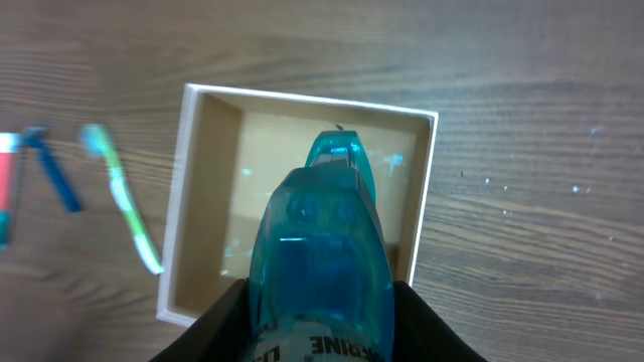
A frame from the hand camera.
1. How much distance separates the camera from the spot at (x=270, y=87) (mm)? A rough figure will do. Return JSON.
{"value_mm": 347}
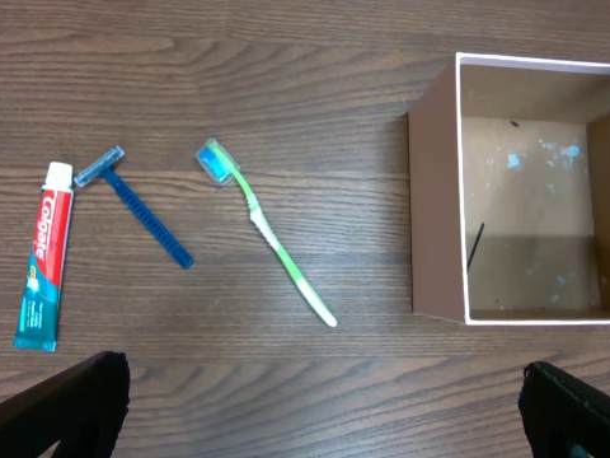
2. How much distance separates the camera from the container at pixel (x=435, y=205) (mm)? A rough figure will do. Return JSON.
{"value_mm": 310}
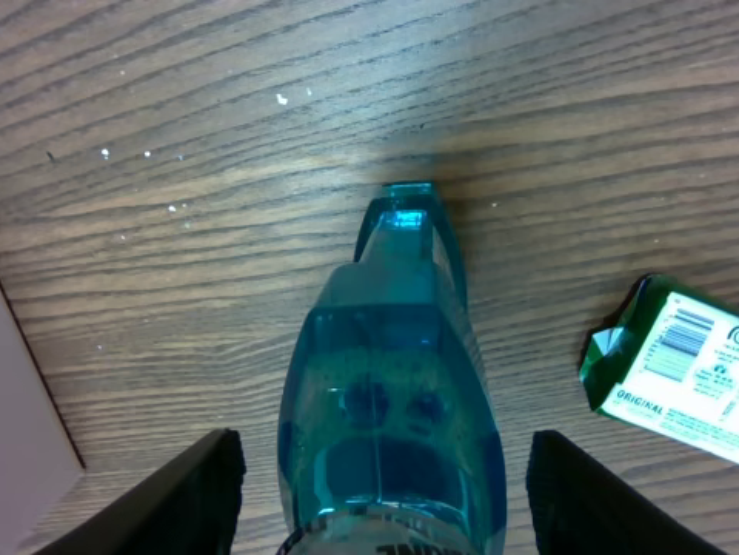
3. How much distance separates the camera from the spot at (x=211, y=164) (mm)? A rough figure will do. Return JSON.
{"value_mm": 197}
